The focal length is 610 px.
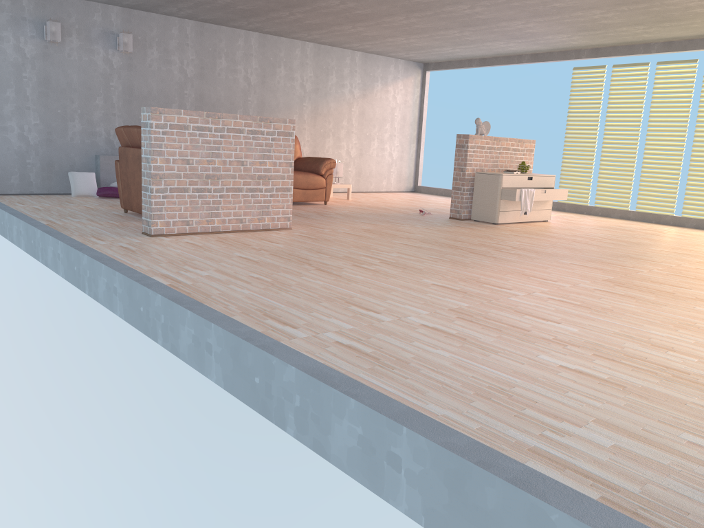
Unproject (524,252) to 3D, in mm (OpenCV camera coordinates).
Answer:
(1519, -100, 5379)

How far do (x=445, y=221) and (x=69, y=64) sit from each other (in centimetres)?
517

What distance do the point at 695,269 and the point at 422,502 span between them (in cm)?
441

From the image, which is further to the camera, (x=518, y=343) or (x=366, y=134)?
(x=366, y=134)

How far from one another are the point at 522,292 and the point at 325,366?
2176 mm

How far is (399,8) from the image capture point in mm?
7237

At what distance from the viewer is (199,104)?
8.98m

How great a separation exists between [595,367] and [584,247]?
3.64m

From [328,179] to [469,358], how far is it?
6.30 metres

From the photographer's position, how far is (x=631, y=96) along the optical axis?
879cm

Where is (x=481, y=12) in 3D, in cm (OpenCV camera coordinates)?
(153, -297, 721)

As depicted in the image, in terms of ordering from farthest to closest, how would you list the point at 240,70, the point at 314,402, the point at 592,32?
the point at 240,70
the point at 592,32
the point at 314,402

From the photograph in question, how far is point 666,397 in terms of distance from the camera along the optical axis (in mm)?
2234

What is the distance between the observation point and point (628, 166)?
8894 millimetres

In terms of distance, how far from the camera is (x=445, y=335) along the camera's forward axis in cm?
284

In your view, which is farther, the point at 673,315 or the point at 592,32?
the point at 592,32

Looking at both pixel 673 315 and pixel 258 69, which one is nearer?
pixel 673 315

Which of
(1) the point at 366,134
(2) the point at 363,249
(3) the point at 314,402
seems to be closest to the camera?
(3) the point at 314,402

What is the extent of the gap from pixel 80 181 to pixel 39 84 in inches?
49.6

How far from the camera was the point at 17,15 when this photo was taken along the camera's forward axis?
288 inches

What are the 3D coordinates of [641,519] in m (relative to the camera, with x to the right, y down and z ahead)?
(0.69, 0.61, 1.46)

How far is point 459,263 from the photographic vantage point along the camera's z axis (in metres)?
4.67

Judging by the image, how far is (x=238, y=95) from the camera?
9.35 metres
